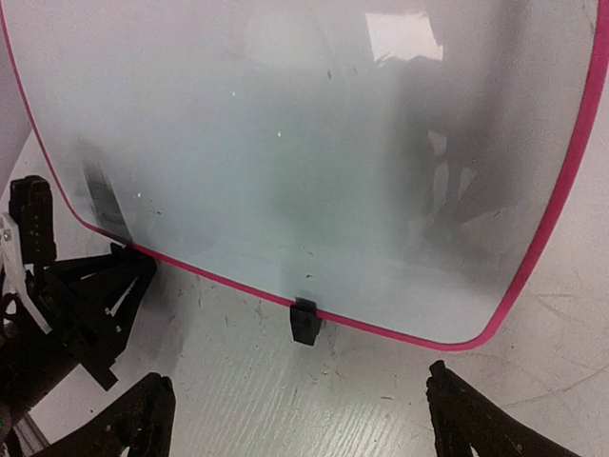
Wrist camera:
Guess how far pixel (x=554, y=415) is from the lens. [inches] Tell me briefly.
Maybe 5.5 in.
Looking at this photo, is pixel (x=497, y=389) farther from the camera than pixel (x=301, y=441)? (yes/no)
No
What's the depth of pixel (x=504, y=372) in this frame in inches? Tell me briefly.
That's 6.4 in.
